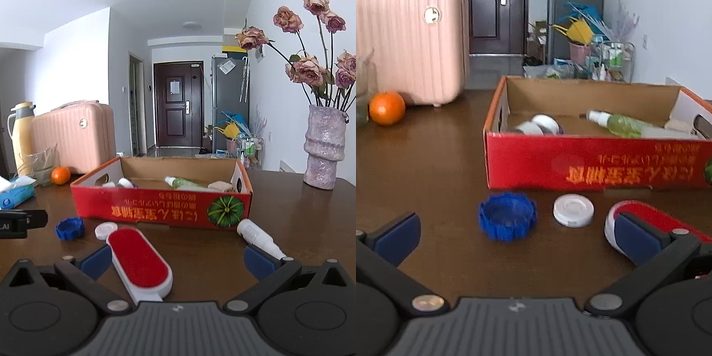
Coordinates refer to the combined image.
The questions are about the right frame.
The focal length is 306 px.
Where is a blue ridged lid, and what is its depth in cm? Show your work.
Position in the image: (506, 215)
Endpoints: (477, 217), (536, 217)
Size in pixels = 536 - 477 = 59 px
Physical size: about 5.5 cm
Depth = focal length * physical size / size in pixels = 306 * 5.5 / 59 = 28.5 cm
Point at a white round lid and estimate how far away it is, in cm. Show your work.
Position in the image: (573, 211)
Endpoints: (552, 211), (594, 211)
Size in pixels = 594 - 552 = 42 px
Physical size: about 4.2 cm
Depth = focal length * physical size / size in pixels = 306 * 4.2 / 42 = 30.6 cm
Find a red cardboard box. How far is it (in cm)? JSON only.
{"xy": [613, 159], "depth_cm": 31.7}
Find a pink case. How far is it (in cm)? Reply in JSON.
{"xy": [397, 42], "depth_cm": 50.4}
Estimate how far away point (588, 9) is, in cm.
248.6
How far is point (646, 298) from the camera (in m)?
0.06
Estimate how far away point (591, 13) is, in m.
2.46
